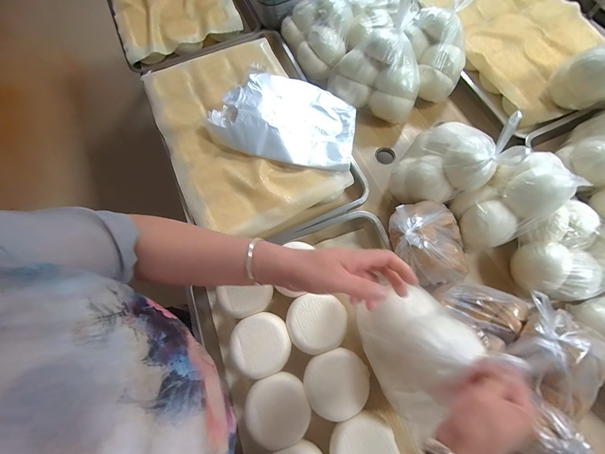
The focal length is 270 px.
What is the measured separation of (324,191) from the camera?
0.588 meters

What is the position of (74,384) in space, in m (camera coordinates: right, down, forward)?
(-0.156, 0.108, 0.188)

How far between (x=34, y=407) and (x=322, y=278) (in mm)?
219

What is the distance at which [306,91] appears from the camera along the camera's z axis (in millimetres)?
673

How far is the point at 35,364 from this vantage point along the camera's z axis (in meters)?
0.173

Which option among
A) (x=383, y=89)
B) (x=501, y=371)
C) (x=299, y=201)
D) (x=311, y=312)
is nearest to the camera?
(x=501, y=371)

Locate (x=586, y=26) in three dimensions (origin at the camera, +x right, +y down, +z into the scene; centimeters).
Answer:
(75.2, -53.1, 72.8)

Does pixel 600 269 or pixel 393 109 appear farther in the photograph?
pixel 393 109

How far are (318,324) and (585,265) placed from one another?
19.13 inches

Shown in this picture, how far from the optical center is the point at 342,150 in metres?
0.596

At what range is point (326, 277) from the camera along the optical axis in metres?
0.276

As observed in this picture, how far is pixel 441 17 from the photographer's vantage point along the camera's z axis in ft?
2.100

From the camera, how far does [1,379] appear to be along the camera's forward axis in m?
0.156

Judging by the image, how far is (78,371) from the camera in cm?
19.3

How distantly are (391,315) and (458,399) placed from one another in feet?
0.397

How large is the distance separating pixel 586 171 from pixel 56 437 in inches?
33.93

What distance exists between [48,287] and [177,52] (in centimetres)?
86.2

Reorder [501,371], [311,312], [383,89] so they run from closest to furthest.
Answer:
1. [501,371]
2. [311,312]
3. [383,89]

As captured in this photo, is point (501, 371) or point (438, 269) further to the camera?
point (438, 269)

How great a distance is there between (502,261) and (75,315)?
708 mm

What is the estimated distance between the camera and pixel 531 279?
0.513 m

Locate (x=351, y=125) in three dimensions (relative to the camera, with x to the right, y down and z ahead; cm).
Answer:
(11.1, -23.3, 63.1)

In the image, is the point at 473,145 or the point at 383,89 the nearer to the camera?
the point at 473,145
